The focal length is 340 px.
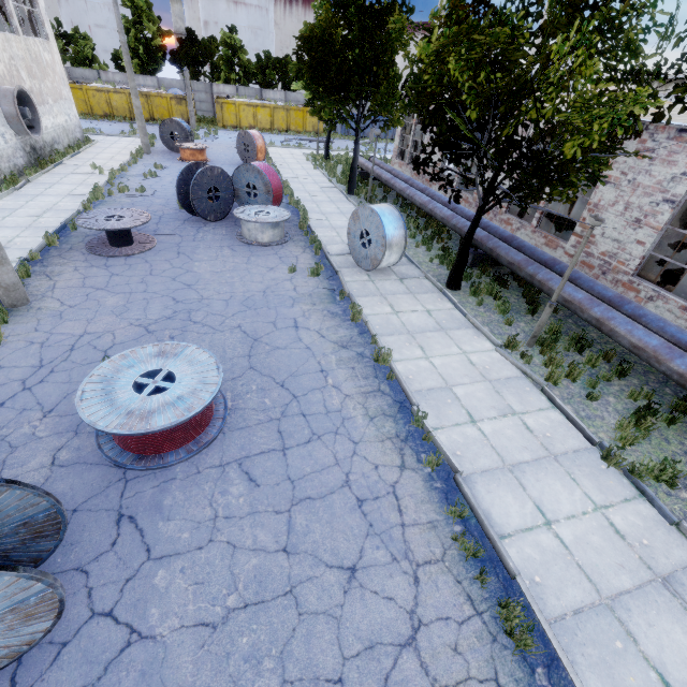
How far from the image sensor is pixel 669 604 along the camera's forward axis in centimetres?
448

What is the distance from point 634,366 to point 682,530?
4.72m

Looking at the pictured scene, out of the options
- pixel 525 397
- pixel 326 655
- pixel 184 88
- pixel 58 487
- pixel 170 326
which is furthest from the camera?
pixel 184 88

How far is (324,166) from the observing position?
84.5 ft

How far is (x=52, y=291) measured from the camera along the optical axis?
8.89m

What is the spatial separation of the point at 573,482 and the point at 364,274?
8058 millimetres

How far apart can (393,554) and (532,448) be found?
11.2ft

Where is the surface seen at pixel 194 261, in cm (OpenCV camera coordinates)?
(-479, -265, 1108)

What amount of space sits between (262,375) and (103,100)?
4215 centimetres

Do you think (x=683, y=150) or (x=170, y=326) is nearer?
(x=170, y=326)

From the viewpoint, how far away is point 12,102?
1551 centimetres

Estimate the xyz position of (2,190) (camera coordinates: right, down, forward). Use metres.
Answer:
(-14.54, -6.53, 14.66)

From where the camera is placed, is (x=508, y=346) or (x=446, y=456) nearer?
(x=446, y=456)

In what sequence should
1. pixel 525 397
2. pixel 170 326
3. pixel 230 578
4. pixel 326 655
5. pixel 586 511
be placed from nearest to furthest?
1. pixel 326 655
2. pixel 230 578
3. pixel 586 511
4. pixel 525 397
5. pixel 170 326

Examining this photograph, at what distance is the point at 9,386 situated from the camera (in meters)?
6.27

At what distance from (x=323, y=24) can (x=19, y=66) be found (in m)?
15.5

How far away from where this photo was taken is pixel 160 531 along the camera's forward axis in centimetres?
458

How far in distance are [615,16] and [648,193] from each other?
17.3ft

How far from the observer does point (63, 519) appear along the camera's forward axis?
12.5 ft

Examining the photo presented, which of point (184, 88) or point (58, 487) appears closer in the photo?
point (58, 487)

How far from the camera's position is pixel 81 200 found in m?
14.7

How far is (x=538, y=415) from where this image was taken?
23.0 ft

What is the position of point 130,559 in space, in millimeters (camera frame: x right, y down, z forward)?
(-2661, 2701, 4289)
